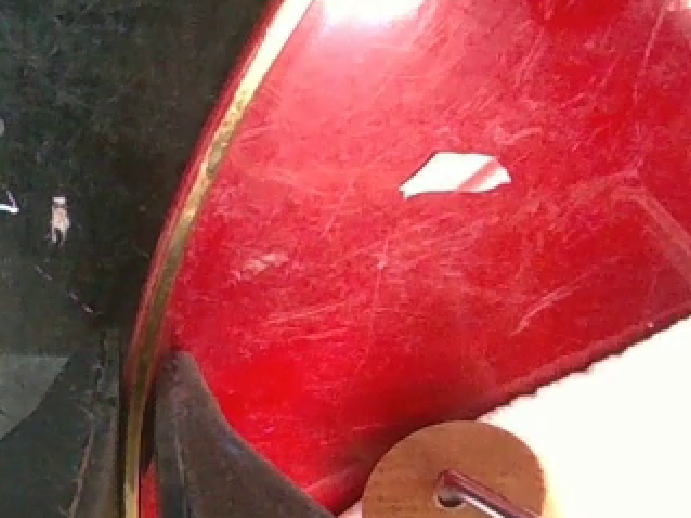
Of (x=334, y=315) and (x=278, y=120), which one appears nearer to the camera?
(x=278, y=120)

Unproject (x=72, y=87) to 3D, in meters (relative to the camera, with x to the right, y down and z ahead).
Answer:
(-0.036, -0.023, 0.121)

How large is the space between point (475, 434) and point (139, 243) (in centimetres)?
7.3

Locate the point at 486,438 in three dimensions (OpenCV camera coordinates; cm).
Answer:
(2.4, 3.2, 17.6)

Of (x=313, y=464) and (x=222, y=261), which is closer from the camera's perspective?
(x=222, y=261)

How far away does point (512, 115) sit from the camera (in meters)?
0.139

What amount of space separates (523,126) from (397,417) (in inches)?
2.27

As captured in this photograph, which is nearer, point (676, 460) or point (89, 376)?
point (89, 376)

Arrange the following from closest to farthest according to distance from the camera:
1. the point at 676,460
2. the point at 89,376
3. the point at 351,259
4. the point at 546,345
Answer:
1. the point at 89,376
2. the point at 351,259
3. the point at 546,345
4. the point at 676,460

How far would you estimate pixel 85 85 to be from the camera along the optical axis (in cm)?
12.1

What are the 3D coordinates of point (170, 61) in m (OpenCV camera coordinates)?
(-0.023, -0.026, 0.122)

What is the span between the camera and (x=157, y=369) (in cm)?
12.8

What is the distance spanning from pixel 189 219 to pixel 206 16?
26mm

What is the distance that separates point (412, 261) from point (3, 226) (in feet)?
0.206

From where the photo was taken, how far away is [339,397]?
0.537ft

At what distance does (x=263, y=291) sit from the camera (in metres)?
0.145

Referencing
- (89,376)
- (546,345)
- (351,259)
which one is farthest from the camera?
(546,345)

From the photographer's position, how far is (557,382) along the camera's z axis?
0.576 ft

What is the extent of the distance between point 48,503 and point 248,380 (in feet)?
0.248

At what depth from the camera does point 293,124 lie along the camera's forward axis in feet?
0.424

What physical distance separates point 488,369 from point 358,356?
2.4cm

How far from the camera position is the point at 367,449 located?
173 mm

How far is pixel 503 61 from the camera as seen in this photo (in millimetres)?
133
